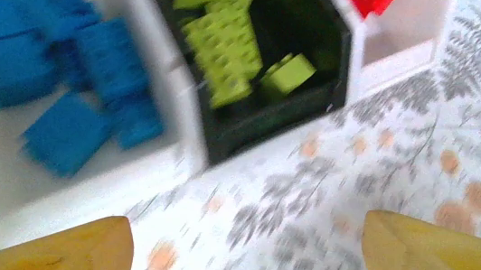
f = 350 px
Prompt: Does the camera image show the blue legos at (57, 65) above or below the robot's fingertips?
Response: above

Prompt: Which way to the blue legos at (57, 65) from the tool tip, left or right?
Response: left

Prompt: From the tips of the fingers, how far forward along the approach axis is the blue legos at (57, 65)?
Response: 15 cm

